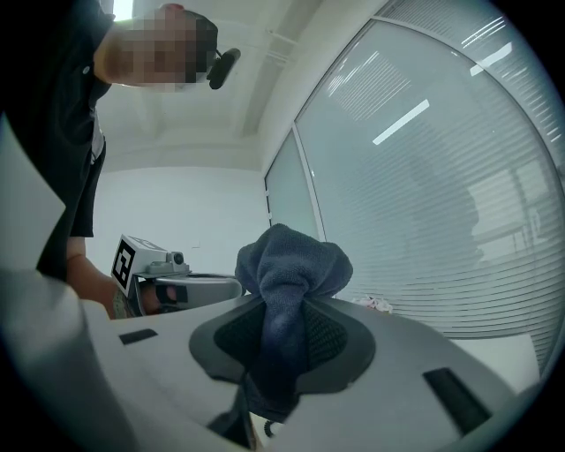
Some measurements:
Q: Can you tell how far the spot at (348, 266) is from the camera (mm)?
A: 112 millimetres
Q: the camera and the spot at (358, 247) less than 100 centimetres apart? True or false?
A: true
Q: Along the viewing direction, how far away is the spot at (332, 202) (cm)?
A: 75.7 centimetres
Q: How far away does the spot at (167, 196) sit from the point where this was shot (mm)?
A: 1298 millimetres
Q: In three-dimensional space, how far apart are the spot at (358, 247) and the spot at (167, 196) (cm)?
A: 198.9 centimetres
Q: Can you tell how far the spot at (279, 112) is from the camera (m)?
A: 1.261 metres
